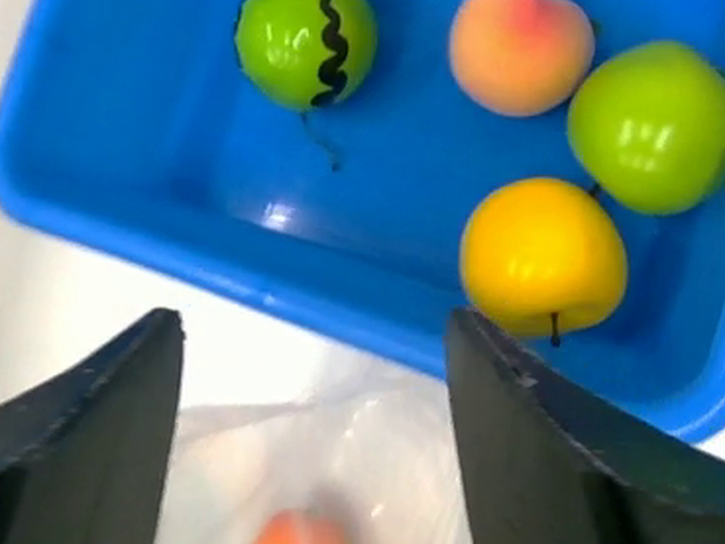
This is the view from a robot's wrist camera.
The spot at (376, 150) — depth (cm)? The camera sees the spot at (376, 150) at a depth of 46.9 cm.
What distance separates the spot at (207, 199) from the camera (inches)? The spot at (207, 199) is at a depth of 19.8 in.
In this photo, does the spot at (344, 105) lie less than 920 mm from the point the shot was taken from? yes
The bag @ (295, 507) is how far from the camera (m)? Seen from the camera, the bag @ (295, 507) lies at a depth of 0.465 m.
